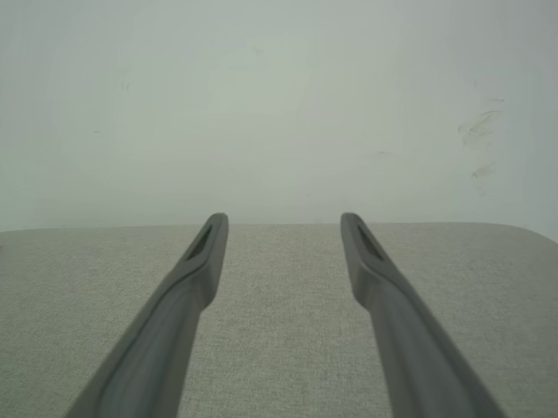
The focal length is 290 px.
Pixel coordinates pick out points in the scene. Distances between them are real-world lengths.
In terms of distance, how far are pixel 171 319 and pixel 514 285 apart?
376 millimetres

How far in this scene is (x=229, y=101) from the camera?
0.603 metres

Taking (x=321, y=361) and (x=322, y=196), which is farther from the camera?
(x=322, y=196)

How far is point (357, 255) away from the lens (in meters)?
0.085

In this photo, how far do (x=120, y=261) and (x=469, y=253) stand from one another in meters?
0.478

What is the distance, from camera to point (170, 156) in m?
0.671

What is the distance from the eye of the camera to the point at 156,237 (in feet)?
1.584

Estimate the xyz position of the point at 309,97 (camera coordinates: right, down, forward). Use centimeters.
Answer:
(6.2, -22.9, 57.8)

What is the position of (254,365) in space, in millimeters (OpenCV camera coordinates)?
(-21, 132, 242)

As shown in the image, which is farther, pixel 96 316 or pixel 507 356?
pixel 96 316

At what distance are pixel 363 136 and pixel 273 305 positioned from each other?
0.431 meters

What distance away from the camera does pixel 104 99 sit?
638 millimetres

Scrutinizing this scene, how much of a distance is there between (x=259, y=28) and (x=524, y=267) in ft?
1.886

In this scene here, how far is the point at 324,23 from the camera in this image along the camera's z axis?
52.1 centimetres

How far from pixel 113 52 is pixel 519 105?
2.720ft

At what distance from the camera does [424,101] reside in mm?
550

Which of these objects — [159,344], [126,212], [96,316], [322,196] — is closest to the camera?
[159,344]

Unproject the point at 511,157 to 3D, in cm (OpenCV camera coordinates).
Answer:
(48.0, -10.7, 56.8)

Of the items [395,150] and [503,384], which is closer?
[503,384]

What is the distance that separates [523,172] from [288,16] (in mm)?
575

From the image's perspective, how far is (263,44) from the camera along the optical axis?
55.0 centimetres

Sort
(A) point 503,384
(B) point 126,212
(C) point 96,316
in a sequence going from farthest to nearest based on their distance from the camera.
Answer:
1. (B) point 126,212
2. (C) point 96,316
3. (A) point 503,384

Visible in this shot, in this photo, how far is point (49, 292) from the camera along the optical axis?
1.165ft
